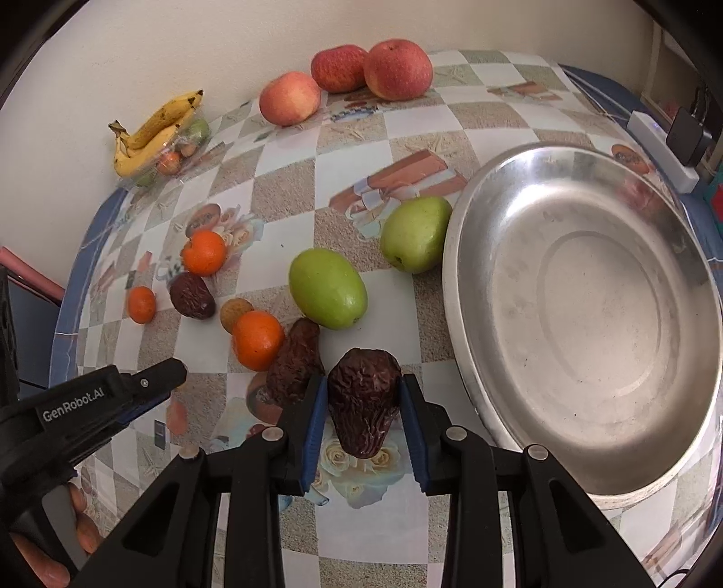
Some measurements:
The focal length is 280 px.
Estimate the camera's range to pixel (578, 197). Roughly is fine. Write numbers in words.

Fifteen centimetres.

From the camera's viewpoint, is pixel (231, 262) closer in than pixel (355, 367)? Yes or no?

No.

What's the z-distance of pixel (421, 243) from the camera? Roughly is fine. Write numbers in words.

Fourteen centimetres.

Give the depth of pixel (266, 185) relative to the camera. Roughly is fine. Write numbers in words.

Twenty-three centimetres.

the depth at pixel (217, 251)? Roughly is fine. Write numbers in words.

Twenty centimetres.

